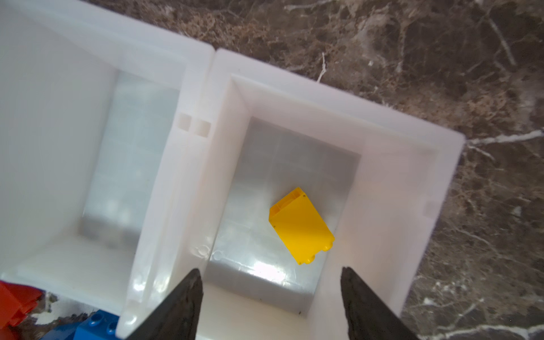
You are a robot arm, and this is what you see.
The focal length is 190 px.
To be level with the yellow lego, the gripper must still advance 4 cm.
I need to move sideways to line up with the yellow lego, and the move is 2 cm to the right.
